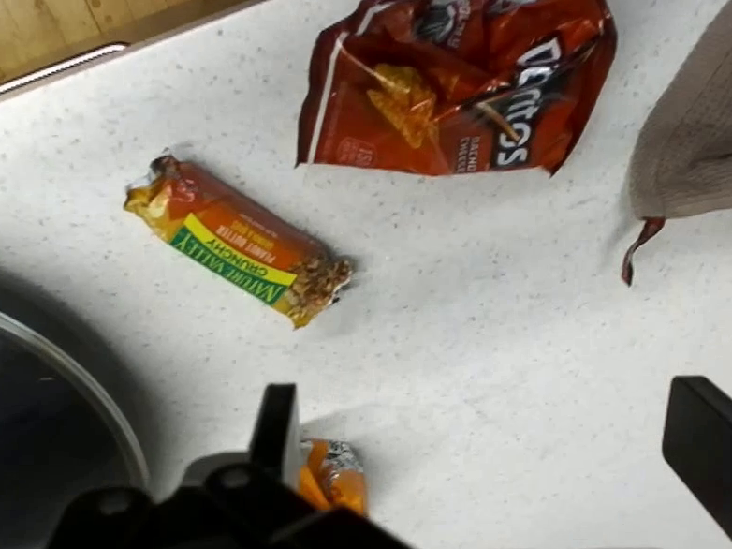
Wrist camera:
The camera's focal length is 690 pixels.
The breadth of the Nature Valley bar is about 4 cm.
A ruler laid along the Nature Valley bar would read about 12 cm.
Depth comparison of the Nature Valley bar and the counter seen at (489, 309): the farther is the counter.
